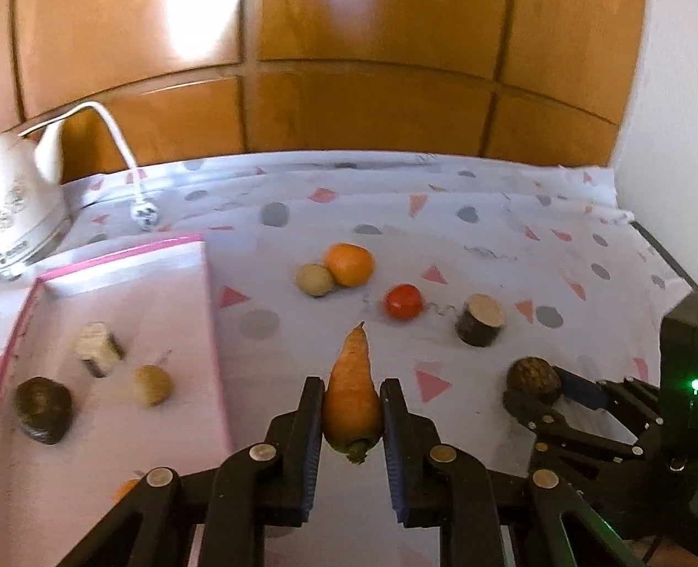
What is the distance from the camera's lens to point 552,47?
39.5 centimetres

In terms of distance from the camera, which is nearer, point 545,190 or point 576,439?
point 576,439

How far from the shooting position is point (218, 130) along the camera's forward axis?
1.366 ft

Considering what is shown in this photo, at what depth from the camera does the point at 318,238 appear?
0.334 meters

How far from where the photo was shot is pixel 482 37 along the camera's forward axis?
15.15 inches

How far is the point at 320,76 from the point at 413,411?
16.73 inches

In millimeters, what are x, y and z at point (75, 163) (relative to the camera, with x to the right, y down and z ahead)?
(-418, -189, 369)

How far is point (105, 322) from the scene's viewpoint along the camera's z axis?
0.224 meters

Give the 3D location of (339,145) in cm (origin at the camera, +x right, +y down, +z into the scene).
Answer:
(-1.4, -20.6, 47.4)

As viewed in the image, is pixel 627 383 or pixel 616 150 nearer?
pixel 627 383

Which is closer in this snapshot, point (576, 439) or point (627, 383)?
point (576, 439)

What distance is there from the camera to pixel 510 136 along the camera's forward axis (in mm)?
506

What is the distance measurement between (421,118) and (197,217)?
0.355 m

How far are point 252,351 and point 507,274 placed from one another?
255mm

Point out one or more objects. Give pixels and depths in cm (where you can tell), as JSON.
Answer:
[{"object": "pink tray", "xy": [216, 333]}, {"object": "orange carrot", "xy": [351, 394], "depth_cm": 10.7}, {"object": "dark fruit", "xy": [44, 408]}, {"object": "tan round fruit", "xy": [151, 384], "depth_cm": 17.1}, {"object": "white kettle", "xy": [6, 212]}]

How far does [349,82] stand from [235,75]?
15.9 cm

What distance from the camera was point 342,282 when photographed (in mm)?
275

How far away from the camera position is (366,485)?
0.522 feet
